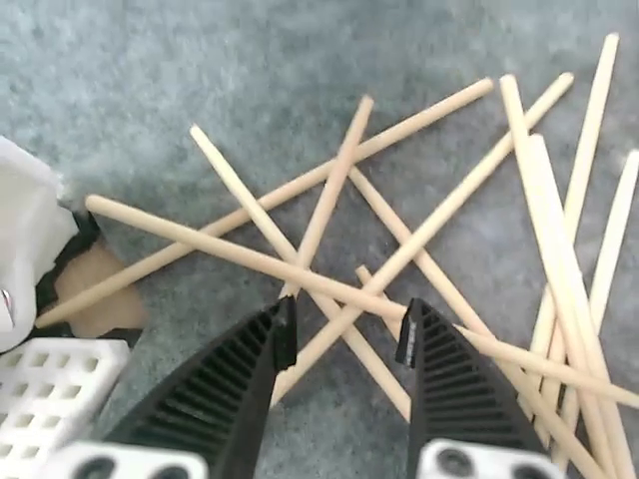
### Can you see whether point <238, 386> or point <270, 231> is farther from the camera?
point <270, 231>

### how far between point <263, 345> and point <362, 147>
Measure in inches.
3.8in

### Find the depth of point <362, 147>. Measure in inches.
7.0in

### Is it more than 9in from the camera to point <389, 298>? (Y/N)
N

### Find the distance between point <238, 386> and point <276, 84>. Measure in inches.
5.2in

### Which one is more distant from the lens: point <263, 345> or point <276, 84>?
point <276, 84>

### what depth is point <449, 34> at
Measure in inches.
7.5in

